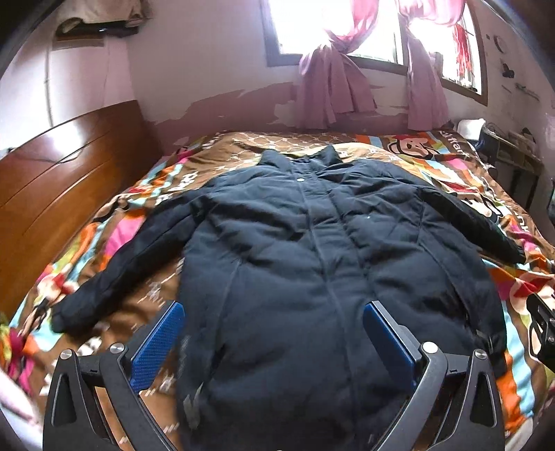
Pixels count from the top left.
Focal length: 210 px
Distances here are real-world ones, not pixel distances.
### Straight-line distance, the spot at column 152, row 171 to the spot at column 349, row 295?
108.0 cm

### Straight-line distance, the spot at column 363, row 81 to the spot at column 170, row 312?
143.3 cm

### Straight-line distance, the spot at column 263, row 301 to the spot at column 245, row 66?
135.6 cm

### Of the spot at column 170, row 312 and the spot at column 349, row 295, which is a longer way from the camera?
the spot at column 349, row 295

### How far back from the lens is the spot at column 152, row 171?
93.0 cm

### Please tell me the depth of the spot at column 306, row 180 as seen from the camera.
47.8 cm

